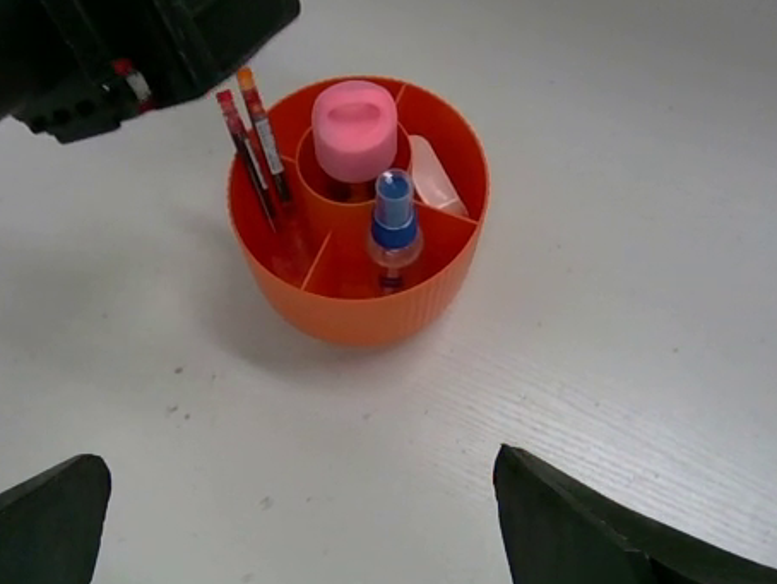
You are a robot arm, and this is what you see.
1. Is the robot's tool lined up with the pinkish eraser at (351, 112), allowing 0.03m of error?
nope
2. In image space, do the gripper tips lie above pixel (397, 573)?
yep
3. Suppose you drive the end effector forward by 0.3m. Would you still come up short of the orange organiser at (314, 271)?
nope
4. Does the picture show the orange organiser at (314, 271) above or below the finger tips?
above
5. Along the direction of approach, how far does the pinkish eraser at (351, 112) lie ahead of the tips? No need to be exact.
0.22m
